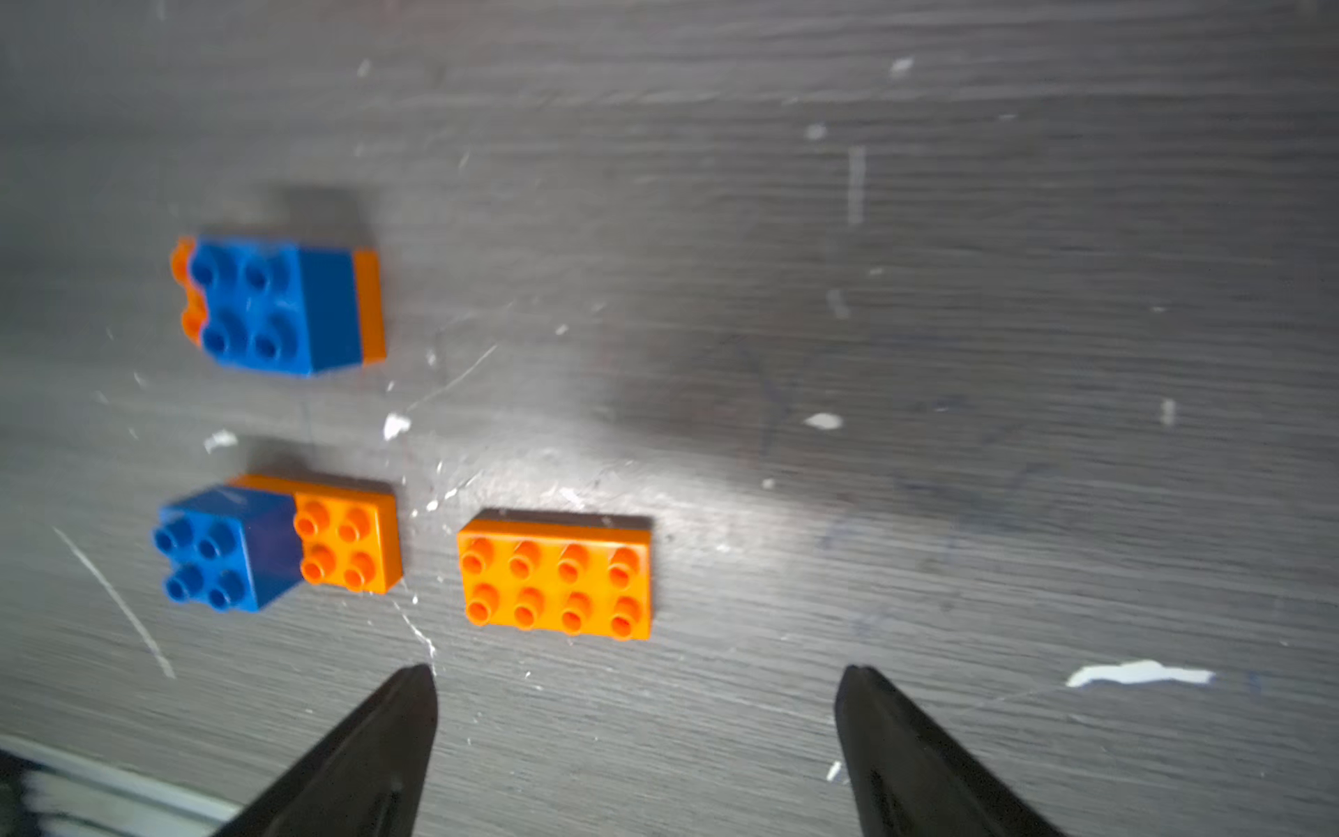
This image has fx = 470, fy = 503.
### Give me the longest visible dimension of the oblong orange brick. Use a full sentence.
Based on the photo, the length of the oblong orange brick is estimated at 6.1 cm.

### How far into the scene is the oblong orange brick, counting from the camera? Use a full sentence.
The depth at the oblong orange brick is 14.5 cm.

